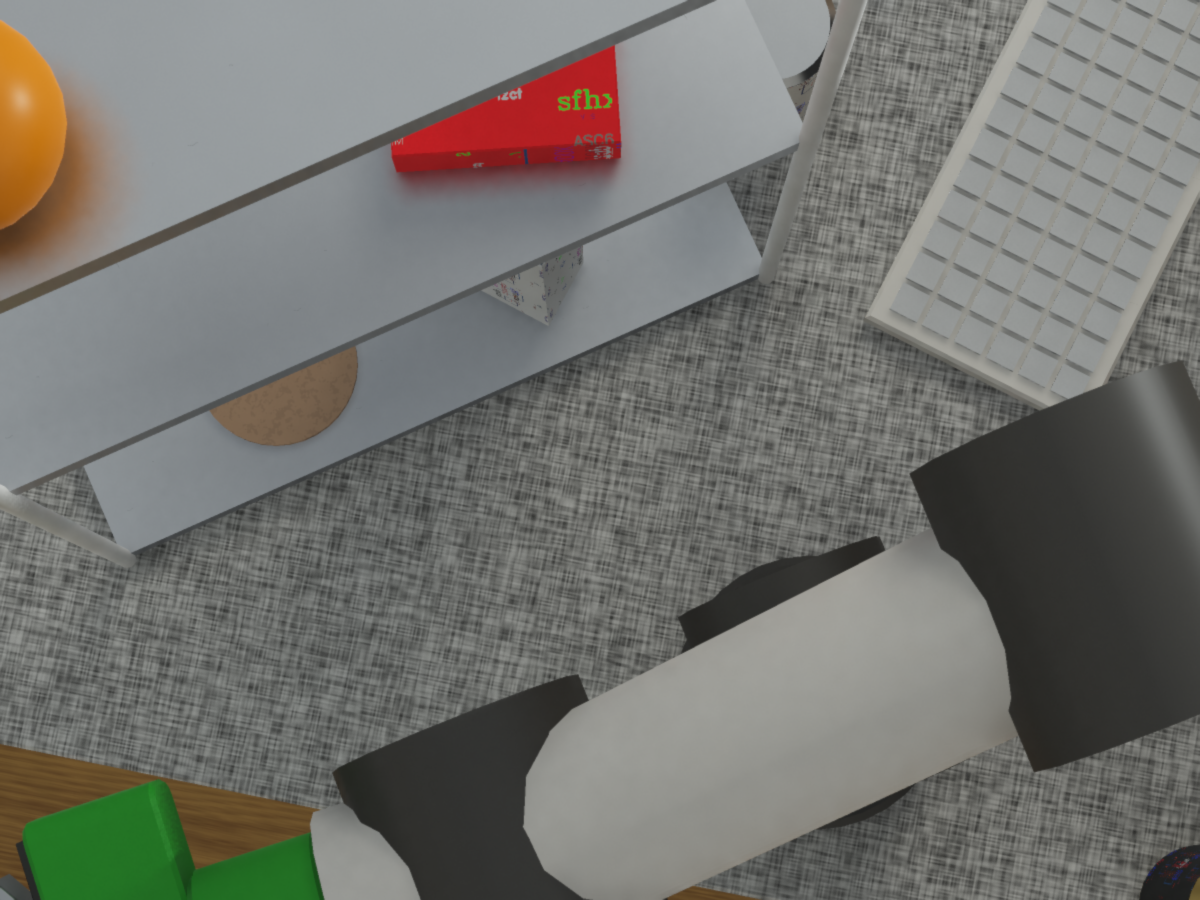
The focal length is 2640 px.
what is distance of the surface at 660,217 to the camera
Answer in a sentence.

The range from the camera to the surface at 660,217 is 56 inches.

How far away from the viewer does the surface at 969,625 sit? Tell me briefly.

The scene depth at the surface at 969,625 is 37 inches.

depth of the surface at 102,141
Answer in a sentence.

Along the camera's viewing axis, the surface at 102,141 is 33 inches out.

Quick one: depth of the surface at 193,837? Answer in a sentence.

Looking through the camera, the surface at 193,837 is about 81 inches away.

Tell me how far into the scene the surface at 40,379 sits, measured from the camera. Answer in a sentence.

The surface at 40,379 lies at roughly 44 inches from the camera.

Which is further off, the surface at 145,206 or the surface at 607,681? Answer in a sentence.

As for the surface at 145,206 and the surface at 607,681, the farther away is the surface at 607,681.

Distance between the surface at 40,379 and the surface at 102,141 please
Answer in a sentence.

In the real scene, the surface at 40,379 and the surface at 102,141 are separated by 12 inches, point to point.

